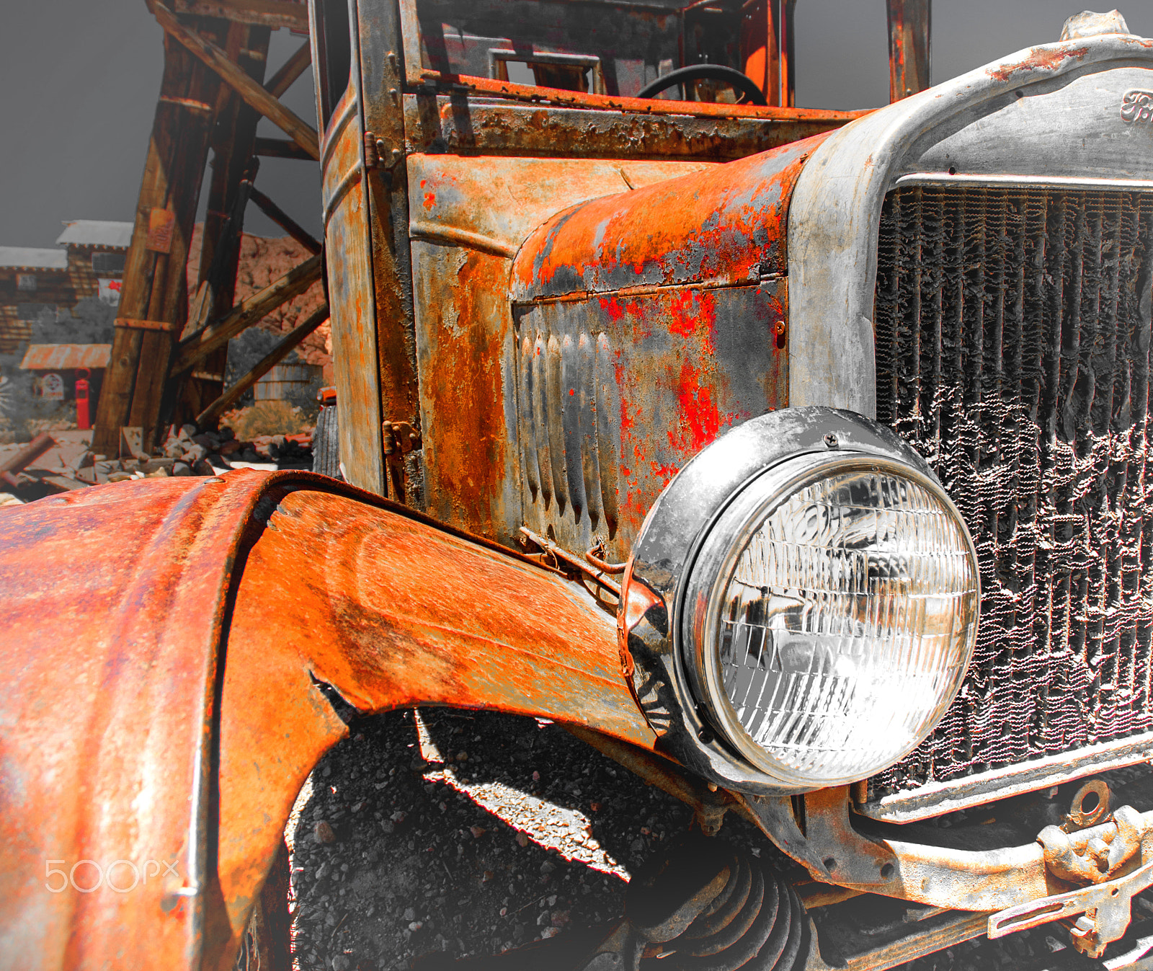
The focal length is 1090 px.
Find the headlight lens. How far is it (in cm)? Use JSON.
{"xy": [833, 615], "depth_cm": 66.3}
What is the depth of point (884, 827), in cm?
77.9
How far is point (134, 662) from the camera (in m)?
0.65
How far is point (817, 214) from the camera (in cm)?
71.9
